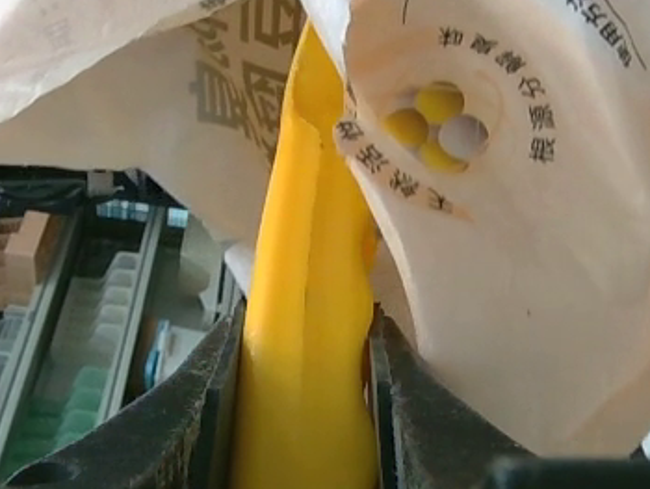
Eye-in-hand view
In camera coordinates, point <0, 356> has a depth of 230.5 cm.
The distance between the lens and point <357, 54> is 13.0 cm.
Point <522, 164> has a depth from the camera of 12.8 cm.
